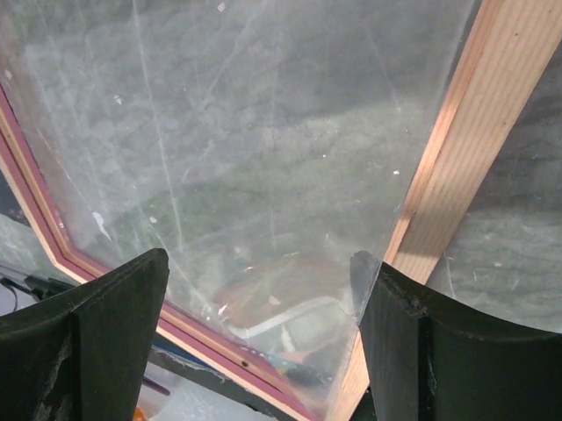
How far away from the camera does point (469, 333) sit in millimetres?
65

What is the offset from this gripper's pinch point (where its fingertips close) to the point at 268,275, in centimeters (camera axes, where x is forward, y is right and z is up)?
(9.8, 0.0, -2.4)

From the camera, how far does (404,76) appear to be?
0.131 metres

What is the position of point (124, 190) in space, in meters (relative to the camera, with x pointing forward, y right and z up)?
(0.276, -0.115, 0.014)

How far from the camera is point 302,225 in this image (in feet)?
0.665

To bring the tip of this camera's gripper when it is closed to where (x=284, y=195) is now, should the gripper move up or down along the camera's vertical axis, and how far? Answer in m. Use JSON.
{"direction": "up", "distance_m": 0.026}

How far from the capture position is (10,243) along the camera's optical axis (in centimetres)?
53.6

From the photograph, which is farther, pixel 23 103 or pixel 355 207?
pixel 23 103

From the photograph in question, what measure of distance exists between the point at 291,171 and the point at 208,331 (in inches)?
8.83

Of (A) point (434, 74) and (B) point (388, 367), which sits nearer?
(B) point (388, 367)

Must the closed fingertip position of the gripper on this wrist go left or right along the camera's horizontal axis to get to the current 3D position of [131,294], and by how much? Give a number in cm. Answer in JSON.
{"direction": "left", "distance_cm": 3.5}

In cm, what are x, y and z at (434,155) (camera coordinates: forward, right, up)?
(12.8, 5.1, 1.8)

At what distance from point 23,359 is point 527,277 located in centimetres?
16.9

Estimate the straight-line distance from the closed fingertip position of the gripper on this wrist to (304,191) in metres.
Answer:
0.051

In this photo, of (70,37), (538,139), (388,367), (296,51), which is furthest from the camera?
(70,37)

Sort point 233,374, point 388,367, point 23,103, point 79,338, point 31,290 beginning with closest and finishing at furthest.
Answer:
point 79,338
point 388,367
point 23,103
point 233,374
point 31,290

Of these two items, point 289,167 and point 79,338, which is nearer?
point 79,338

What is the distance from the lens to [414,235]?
0.148 meters

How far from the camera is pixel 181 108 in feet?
0.640

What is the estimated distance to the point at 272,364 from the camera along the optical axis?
0.321 metres

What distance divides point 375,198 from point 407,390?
0.308ft

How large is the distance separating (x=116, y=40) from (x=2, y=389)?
0.179 metres

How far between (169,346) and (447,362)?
1.342 ft

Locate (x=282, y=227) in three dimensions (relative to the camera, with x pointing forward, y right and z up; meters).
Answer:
(0.211, 0.001, -0.009)

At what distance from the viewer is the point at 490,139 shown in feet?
0.389

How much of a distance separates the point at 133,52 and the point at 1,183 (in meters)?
0.302

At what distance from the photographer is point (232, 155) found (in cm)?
19.7
